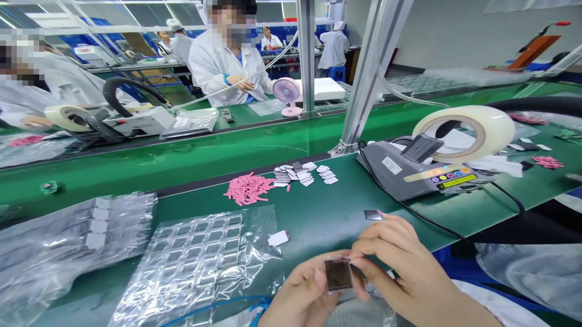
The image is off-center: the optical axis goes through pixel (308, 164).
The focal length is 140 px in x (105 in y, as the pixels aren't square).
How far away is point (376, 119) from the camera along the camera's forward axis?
86.1 cm

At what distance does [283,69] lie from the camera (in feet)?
14.13

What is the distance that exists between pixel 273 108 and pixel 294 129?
188 mm

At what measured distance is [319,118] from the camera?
698mm

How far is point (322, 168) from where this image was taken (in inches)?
16.80

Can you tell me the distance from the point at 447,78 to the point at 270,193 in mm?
1511

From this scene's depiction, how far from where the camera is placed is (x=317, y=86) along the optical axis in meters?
0.81

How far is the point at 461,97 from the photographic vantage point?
3.159 ft

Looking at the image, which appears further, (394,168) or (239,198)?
(239,198)

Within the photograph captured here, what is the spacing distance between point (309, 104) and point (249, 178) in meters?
0.49

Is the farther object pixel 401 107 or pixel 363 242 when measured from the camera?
pixel 401 107

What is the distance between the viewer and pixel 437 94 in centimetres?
88.5

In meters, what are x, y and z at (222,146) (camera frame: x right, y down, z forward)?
(-0.515, -0.139, 0.860)

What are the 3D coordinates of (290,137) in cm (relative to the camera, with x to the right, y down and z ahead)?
(-10.7, -20.5, 84.1)

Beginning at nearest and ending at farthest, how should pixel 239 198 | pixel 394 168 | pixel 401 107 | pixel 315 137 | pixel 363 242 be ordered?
pixel 363 242 < pixel 394 168 < pixel 239 198 < pixel 315 137 < pixel 401 107

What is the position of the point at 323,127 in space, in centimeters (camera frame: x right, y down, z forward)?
(7.6, -24.2, 72.7)

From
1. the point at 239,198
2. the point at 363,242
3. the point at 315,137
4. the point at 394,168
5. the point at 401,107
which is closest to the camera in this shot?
the point at 363,242

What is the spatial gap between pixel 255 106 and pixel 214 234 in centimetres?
82.5

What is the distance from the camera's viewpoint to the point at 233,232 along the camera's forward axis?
0.31m

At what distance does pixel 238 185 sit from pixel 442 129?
565mm

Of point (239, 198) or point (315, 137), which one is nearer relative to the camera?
point (239, 198)

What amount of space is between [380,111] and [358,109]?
0.64 m

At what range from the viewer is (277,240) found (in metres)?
0.29
